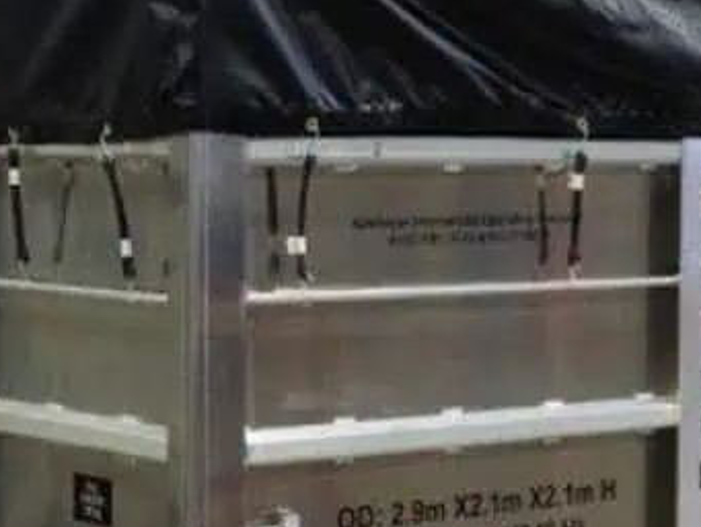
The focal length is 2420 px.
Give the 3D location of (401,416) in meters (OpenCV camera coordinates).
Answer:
(0.10, 0.31, 4.89)

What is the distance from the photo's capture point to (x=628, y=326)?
208 inches

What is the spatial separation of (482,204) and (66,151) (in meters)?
0.86

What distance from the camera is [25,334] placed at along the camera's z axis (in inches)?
202

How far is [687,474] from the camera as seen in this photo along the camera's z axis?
5.33 m

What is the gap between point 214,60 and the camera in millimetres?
4499

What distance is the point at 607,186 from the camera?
206 inches

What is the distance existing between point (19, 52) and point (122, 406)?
0.76 meters

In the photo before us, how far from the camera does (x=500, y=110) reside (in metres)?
4.97

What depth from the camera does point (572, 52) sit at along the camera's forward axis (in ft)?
16.7

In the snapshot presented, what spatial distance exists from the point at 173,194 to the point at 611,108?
105 cm

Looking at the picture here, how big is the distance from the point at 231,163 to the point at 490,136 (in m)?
0.70

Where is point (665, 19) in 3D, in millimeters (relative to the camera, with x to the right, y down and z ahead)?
(681, -527, 5257)

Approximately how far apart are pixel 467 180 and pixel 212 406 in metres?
0.83

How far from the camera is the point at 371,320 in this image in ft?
15.9

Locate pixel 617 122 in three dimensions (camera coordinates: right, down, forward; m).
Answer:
(0.57, -0.30, 5.18)

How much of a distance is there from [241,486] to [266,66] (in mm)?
790

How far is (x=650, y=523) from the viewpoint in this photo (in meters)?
5.33
